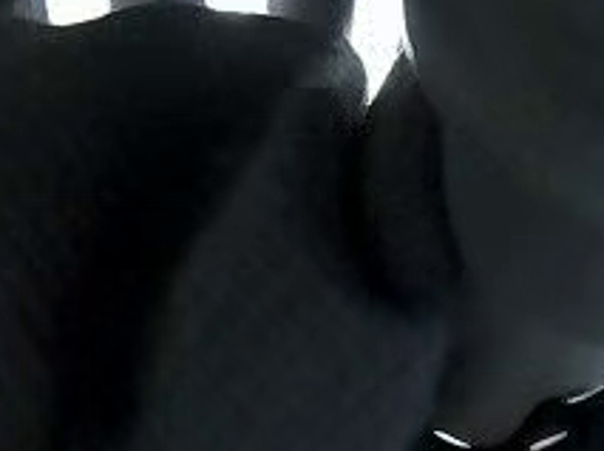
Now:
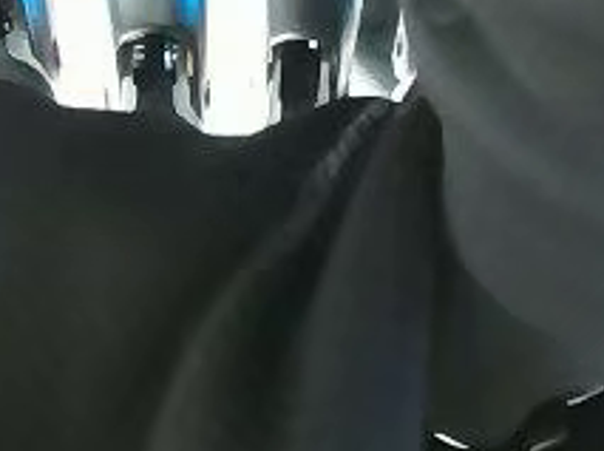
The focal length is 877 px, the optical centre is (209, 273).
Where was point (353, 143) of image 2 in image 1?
on the gripper
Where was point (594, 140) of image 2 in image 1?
on the gripper
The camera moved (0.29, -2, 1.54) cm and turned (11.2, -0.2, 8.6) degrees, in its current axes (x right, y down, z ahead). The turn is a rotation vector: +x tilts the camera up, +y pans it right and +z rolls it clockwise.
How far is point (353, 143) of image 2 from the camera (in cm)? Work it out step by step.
Same point in image 1: it moves with the camera, so can't triangulate
Depth by eye: about 7.3 cm
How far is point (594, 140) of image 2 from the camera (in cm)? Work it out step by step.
Same point in image 1: it moves with the camera, so can't triangulate
Depth by eye: about 5.2 cm
